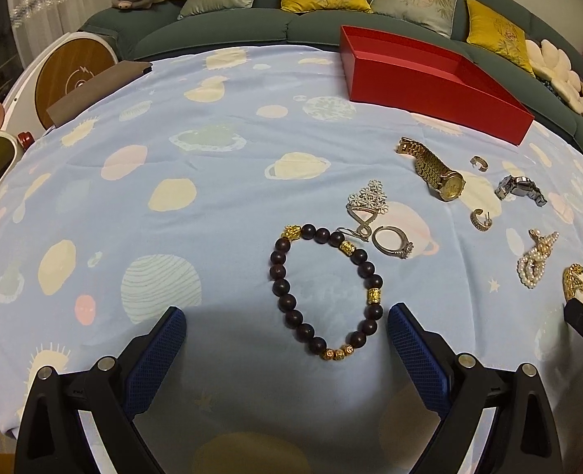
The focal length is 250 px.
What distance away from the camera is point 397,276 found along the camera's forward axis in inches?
4.97

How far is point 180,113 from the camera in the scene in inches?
8.79

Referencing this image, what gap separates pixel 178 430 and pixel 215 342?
48mm

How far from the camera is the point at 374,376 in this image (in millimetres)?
98

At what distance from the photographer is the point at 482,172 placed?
0.178 m

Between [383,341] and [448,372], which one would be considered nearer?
[448,372]

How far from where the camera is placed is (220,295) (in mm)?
120

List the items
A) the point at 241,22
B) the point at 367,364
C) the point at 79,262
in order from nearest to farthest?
the point at 367,364, the point at 79,262, the point at 241,22

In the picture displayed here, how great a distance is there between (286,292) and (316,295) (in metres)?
0.014

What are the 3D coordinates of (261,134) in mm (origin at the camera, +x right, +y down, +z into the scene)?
(-24, -84, 197)

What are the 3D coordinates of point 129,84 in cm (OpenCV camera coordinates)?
(-26.9, -25.6, 30.7)

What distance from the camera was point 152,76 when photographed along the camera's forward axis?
0.308 m

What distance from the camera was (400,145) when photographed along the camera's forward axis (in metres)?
0.184

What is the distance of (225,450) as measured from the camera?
0.078 m

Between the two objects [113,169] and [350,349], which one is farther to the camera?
[113,169]

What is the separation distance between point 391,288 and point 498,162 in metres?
0.201

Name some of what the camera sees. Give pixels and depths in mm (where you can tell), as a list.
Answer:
- silver pendant (368, 203): 155 mm
- dark bead bracelet (326, 291)
- ring (392, 241)

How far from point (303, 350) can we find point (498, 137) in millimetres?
325
